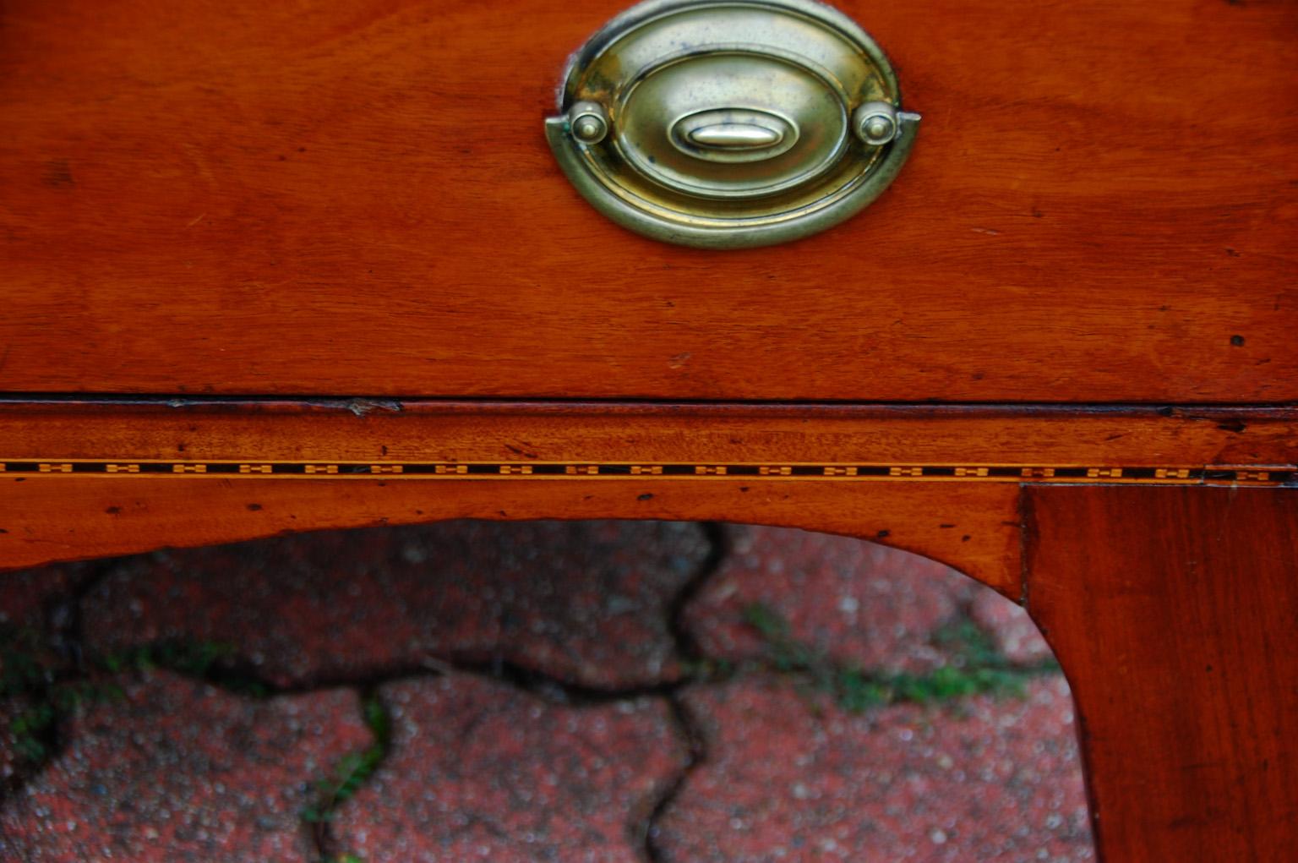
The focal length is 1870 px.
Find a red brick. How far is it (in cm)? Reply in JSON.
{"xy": [421, 600], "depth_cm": 65.3}
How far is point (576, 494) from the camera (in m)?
0.450
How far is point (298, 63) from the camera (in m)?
0.388
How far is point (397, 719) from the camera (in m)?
0.612
